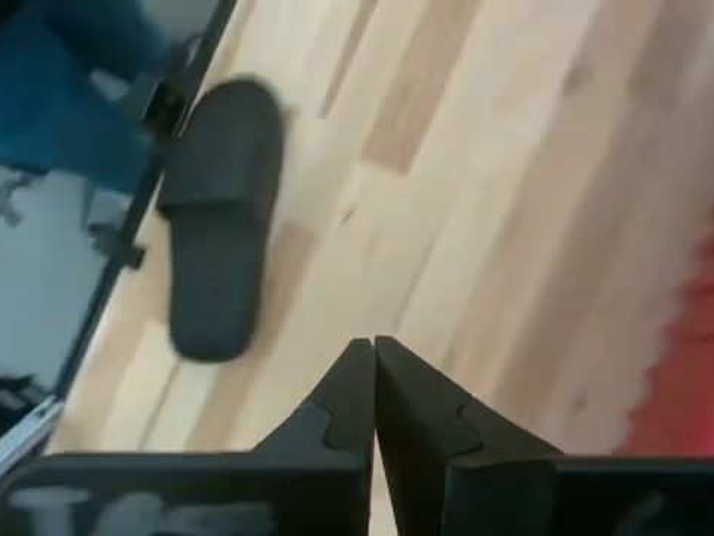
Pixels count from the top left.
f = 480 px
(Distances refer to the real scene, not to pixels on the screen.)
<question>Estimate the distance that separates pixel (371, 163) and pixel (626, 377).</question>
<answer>25.9 centimetres</answer>
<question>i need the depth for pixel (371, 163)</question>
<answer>42.5 centimetres</answer>
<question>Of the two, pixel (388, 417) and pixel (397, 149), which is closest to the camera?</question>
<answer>pixel (388, 417)</answer>
